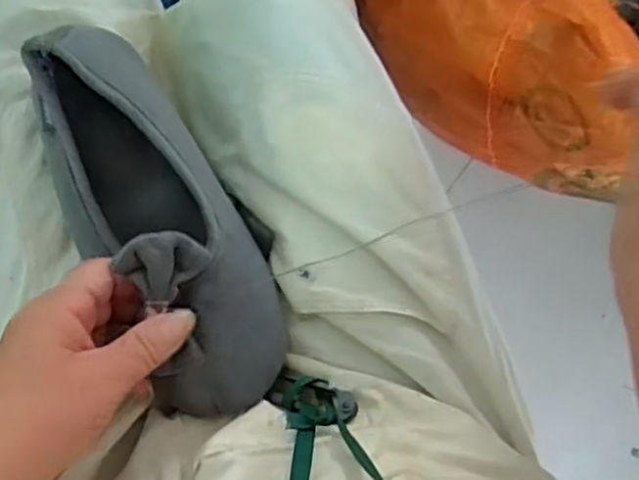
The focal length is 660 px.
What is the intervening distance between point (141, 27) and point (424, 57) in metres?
0.27

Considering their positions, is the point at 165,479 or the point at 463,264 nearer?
the point at 165,479

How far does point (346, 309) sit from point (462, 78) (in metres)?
0.31

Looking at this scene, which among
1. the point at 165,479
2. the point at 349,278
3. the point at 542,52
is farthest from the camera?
the point at 542,52

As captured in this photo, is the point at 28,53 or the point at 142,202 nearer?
the point at 28,53

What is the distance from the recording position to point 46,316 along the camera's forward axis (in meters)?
0.31

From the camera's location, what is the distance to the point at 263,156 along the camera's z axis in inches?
15.62

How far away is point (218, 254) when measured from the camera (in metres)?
0.37

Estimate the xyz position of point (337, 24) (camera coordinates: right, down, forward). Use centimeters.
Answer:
(1.1, -13.6, 41.8)

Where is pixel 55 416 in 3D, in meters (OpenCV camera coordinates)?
(-0.117, 0.078, 0.294)

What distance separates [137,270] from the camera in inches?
13.45

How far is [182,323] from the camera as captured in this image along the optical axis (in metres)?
0.34

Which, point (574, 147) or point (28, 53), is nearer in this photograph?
point (28, 53)

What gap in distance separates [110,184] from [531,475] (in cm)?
29.7

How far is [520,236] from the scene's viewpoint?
967mm

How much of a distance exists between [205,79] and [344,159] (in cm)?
11.4

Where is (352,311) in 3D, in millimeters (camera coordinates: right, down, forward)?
(20, 42, 391)

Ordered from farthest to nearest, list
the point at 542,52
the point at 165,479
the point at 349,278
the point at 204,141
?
the point at 542,52
the point at 204,141
the point at 349,278
the point at 165,479

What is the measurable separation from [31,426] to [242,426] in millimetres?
109

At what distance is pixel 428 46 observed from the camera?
0.60 meters

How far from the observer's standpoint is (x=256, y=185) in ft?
1.33

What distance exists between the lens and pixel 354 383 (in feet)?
1.25

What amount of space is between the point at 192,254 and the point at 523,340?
0.75 meters
